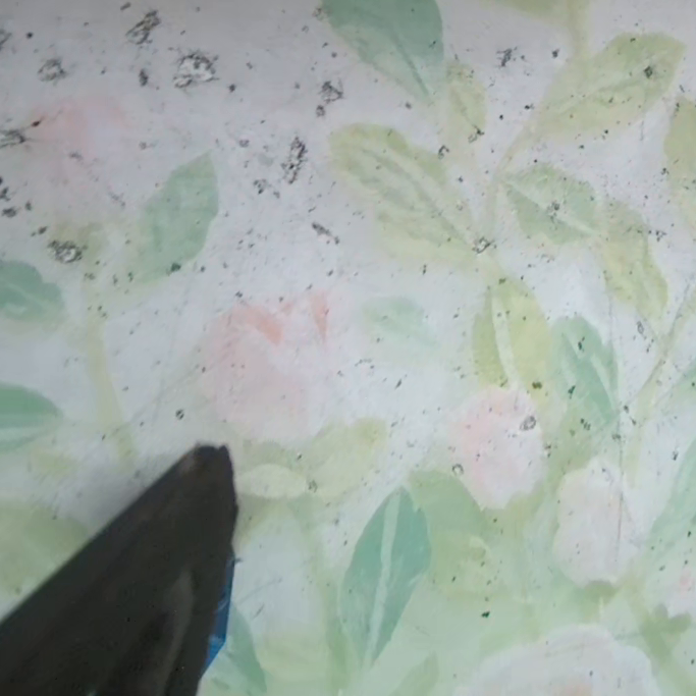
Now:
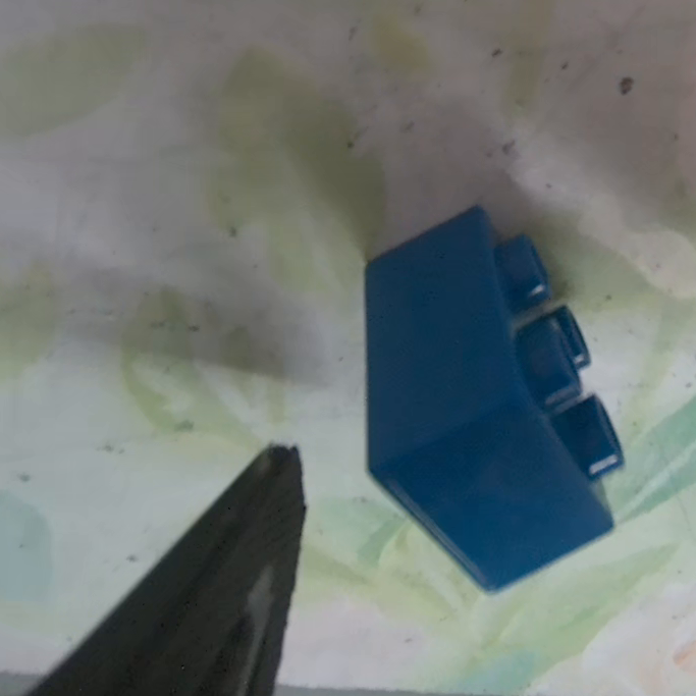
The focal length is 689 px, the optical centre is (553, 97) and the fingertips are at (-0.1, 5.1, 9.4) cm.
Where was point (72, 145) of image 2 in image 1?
out of view
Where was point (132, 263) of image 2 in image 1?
out of view
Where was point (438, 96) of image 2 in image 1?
[86, 472]
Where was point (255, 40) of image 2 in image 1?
out of view
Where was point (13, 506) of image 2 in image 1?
out of view
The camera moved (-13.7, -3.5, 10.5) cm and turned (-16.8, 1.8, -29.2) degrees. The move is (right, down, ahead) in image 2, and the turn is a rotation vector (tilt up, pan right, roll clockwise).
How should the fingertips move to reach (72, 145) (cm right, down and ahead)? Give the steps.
Same point in image 1: out of view, so can't triangulate
Depth by eye ≈ 8.4 cm
Right of the camera = (x − centre x) × depth ÷ focal length = (72 − 553) × 8.4 ÷ 689 = -5.9 cm
Down from the camera = (y − centre y) × depth ÷ focal length = (145 − 97) × 8.4 ÷ 689 = 0.6 cm
From the fingertips = (right, down, depth) − fingertips = (-5.9, 0.6, 8.4) − (-0.1, 5.1, 9.4) = (-5.8, -4.5, -1.0) cm
If I closed now, would that point be between the fingertips? no
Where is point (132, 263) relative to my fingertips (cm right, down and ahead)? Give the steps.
Same point in image 1: out of view, so can't triangulate
Depth by eye ≈ 9.3 cm
Right of the camera = (x − centre x) × depth ÷ focal length = (132 − 553) × 9.3 ÷ 689 = -5.7 cm
Down from the camera = (y − centre y) × depth ÷ focal length = (263 − 97) × 9.3 ÷ 689 = 2.2 cm
From the fingertips = (right, down, depth) − fingertips = (-5.7, 2.2, 9.3) − (-0.1, 5.1, 9.4) = (-5.6, -2.9, -0.1) cm
If I closed now, would that point be between the fingertips? no
